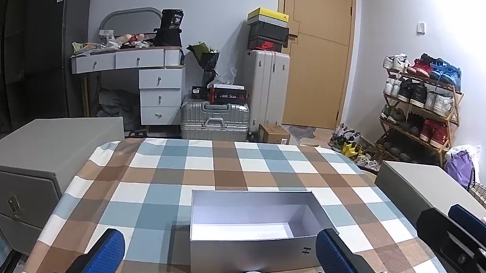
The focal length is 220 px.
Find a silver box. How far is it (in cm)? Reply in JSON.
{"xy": [204, 120], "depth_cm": 151.3}
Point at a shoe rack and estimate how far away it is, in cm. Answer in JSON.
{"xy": [390, 100], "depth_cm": 136.0}
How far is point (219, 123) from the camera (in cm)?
152.3
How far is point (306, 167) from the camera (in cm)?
53.3
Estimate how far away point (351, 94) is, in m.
2.12
